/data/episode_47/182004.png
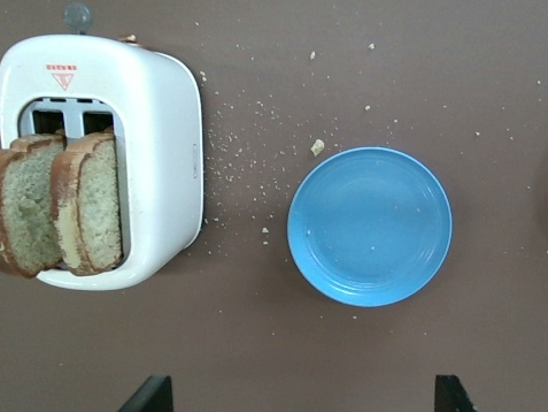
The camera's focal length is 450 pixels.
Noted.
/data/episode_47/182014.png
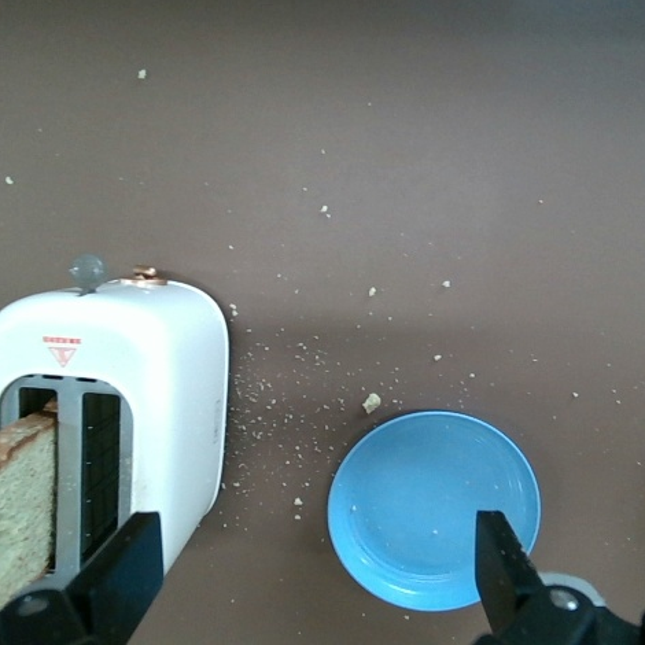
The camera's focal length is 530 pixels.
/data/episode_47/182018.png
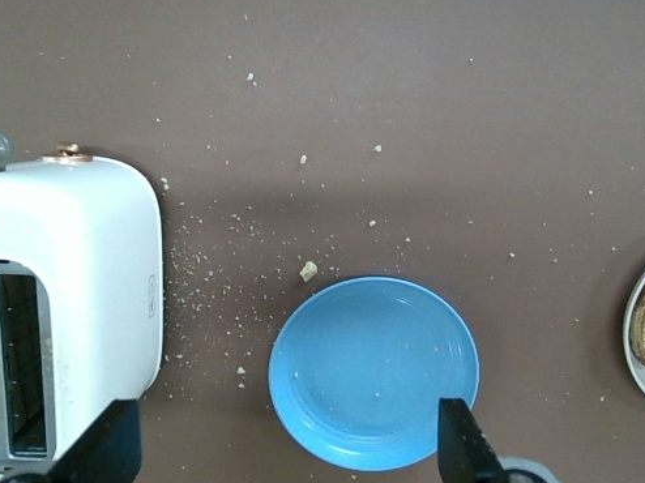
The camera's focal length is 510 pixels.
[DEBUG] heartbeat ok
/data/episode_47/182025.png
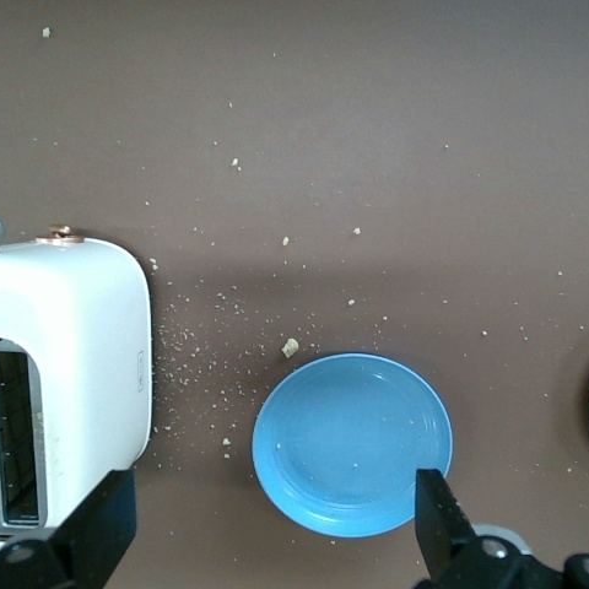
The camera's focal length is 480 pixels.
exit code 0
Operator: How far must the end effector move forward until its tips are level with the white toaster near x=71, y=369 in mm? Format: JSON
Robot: {"result_mm": 153}
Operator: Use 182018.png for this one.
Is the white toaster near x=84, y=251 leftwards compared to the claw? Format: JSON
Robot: {"result": true}
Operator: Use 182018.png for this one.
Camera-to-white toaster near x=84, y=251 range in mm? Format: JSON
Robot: {"result_mm": 323}
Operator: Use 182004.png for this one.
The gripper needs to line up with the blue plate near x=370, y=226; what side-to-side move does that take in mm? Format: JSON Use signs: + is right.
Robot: {"right_mm": 55}
